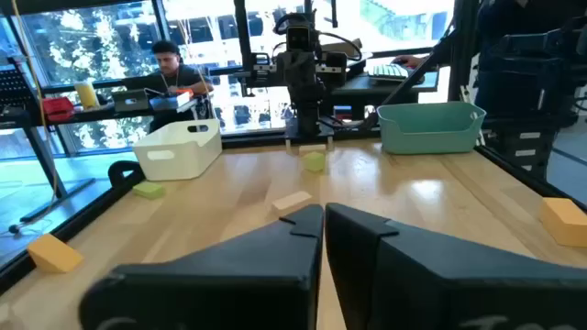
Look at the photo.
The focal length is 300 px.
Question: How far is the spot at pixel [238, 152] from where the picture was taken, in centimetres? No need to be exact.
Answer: 77 centimetres

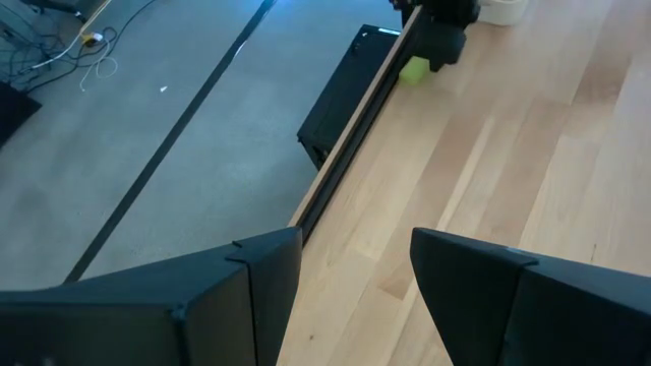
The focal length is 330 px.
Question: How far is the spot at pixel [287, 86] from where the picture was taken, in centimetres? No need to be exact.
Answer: 174 centimetres

